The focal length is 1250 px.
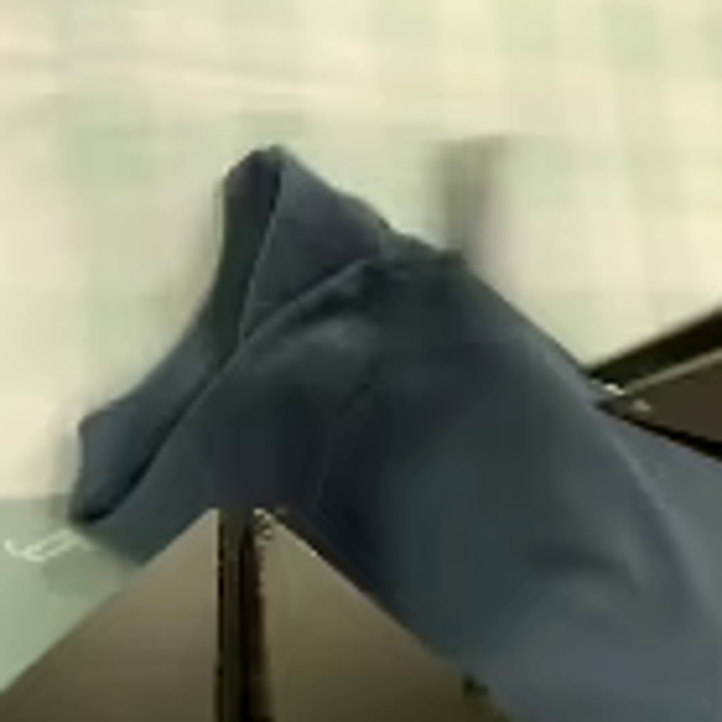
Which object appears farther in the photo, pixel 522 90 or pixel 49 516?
pixel 522 90

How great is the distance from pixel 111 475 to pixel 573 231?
0.274 metres

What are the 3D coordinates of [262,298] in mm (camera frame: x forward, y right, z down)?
(488, -39, -24)

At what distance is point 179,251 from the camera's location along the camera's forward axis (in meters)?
0.484

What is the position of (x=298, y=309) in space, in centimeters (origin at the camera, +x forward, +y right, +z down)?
(49.0, -2.4, -2.0)

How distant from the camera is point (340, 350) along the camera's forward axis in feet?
1.597

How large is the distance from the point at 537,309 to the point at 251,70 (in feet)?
0.573

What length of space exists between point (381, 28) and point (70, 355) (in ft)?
0.725

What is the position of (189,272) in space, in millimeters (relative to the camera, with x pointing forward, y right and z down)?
(485, -67, -35)

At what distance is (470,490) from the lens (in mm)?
476

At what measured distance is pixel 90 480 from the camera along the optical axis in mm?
443

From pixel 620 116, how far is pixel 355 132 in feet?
0.553

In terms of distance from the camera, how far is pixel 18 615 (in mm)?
419

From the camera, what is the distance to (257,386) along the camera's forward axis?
0.471 meters

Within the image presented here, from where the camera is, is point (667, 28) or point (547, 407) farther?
point (667, 28)

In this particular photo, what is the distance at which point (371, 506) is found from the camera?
471 millimetres

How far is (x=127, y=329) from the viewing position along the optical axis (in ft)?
1.527

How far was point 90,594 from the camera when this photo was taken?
435mm

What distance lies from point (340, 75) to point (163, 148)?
0.099 metres

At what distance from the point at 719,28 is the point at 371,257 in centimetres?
30.4
